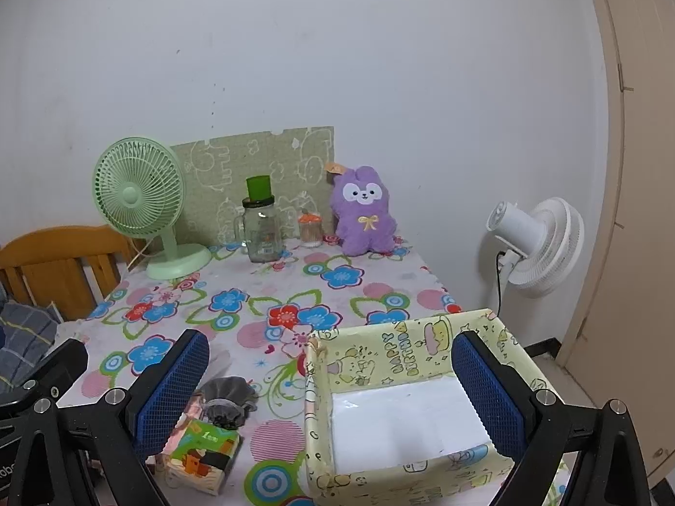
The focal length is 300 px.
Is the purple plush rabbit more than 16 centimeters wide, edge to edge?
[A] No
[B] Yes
[A] No

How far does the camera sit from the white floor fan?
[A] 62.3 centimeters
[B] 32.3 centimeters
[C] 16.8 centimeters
[A] 62.3 centimeters

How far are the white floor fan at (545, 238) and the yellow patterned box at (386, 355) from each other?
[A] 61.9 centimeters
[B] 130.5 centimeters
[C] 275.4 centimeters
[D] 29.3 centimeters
[A] 61.9 centimeters

